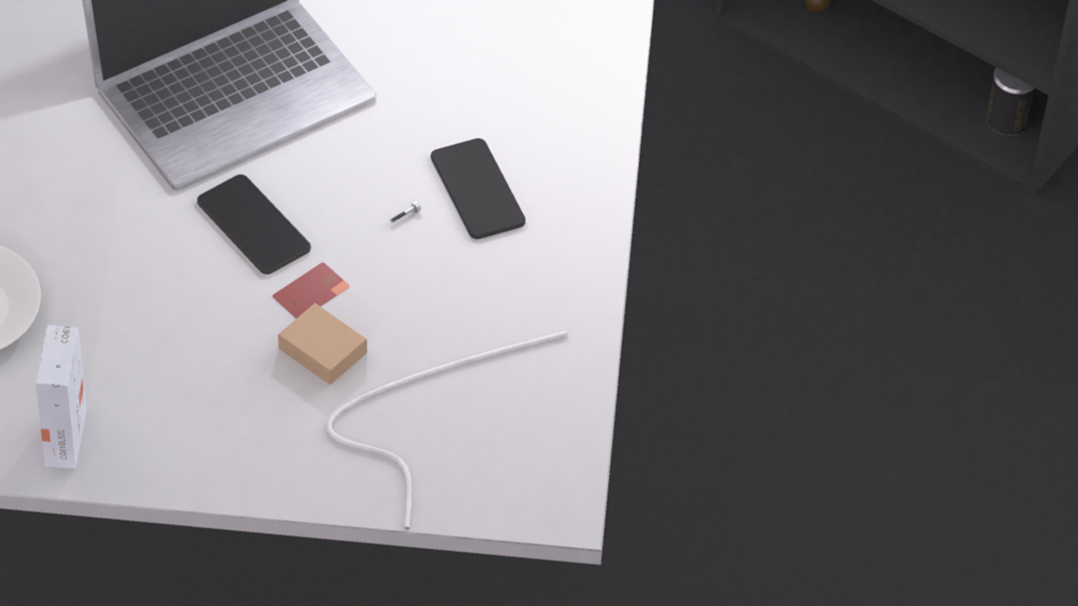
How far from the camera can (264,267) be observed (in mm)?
4607

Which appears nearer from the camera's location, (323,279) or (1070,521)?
(323,279)

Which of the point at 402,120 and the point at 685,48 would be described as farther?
the point at 685,48

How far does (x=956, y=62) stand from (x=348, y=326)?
188.8 centimetres

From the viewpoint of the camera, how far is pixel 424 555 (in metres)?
5.437

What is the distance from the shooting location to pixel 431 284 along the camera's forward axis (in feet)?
15.127

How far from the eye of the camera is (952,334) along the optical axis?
5.745 meters

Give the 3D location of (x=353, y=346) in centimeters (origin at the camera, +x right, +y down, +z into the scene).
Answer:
(-23.0, 5.4, 450.4)

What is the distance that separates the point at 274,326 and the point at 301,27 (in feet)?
1.666

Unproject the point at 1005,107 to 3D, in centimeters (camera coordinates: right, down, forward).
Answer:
(76.5, -32.1, 594.8)

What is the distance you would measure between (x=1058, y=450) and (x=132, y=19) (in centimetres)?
169.6

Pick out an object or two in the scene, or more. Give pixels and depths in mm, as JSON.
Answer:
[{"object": "phone", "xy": [253, 224], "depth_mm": 4652}, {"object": "box", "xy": [322, 343], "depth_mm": 4505}]

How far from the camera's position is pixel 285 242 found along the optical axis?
4.634 meters

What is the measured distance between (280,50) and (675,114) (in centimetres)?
131.1

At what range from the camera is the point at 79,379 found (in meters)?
4.377

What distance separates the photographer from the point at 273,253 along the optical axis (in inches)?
181.96

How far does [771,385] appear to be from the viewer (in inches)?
223.11
